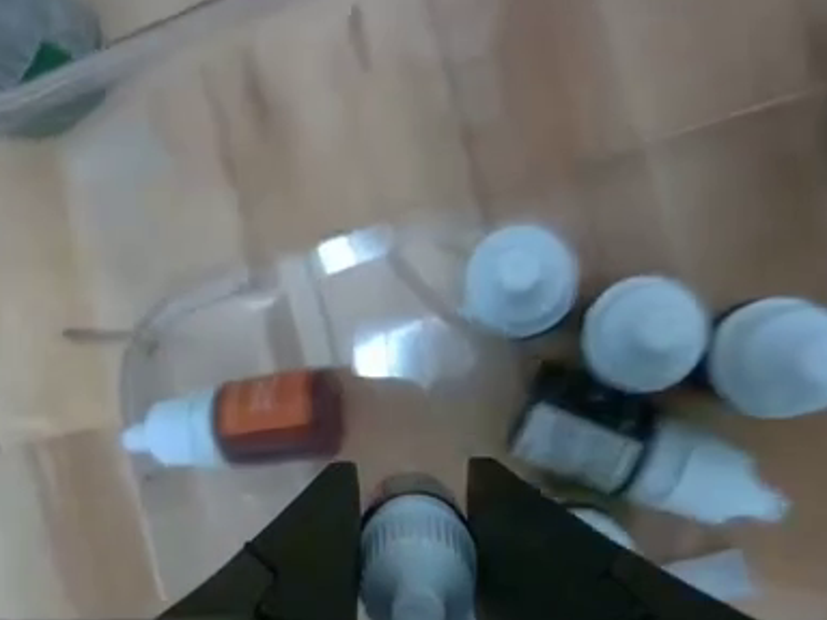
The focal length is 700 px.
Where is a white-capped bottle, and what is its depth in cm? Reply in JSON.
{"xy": [789, 347], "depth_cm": 9.9}
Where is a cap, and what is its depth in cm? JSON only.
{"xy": [645, 334], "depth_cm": 11.7}
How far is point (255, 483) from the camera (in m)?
0.17
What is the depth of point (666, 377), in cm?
11.8
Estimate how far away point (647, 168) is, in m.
0.14
